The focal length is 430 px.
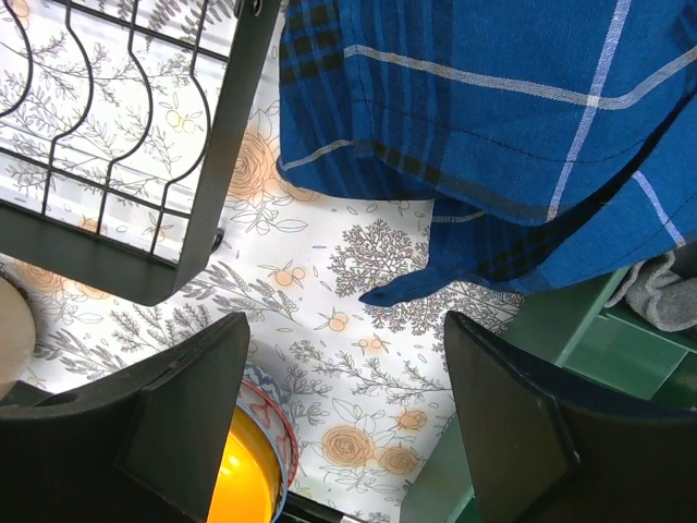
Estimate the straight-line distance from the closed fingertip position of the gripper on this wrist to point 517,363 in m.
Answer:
0.067

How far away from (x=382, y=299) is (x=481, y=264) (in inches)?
2.31

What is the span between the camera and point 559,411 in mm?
69

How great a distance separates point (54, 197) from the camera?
11.18 inches

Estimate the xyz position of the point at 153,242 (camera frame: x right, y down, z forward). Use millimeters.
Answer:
(-122, -15, 265)

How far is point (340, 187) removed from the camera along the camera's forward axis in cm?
22.2

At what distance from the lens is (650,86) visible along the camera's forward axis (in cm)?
12.3

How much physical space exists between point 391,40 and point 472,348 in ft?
0.348

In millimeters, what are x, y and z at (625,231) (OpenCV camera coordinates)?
(95, -12, 145)

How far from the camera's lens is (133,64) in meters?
0.250

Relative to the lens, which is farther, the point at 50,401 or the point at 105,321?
the point at 105,321

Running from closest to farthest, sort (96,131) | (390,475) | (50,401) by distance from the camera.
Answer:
(50,401) → (96,131) → (390,475)

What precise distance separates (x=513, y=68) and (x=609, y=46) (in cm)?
2.5

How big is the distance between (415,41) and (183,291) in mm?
227

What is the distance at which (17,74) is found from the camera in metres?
0.259

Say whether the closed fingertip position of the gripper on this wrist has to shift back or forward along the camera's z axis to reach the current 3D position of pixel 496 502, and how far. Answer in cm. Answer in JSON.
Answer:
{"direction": "back", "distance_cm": 5.2}

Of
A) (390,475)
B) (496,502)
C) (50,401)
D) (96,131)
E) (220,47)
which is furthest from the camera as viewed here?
(390,475)

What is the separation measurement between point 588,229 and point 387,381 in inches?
7.59

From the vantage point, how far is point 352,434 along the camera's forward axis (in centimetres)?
32.0

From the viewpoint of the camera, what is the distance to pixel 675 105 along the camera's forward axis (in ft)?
0.467

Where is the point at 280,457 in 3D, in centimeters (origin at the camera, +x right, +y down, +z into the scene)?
(-3.8, 10.5, 23.4)

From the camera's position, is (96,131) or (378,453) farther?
(378,453)

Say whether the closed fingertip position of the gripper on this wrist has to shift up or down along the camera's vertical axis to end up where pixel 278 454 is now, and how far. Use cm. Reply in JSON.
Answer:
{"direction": "down", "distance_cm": 8.4}

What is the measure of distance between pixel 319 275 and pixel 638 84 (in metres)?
0.199

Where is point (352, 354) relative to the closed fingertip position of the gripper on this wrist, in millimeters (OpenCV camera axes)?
(4, 42, 149)

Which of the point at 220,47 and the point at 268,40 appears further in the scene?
the point at 220,47

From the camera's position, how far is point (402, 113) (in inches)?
6.44
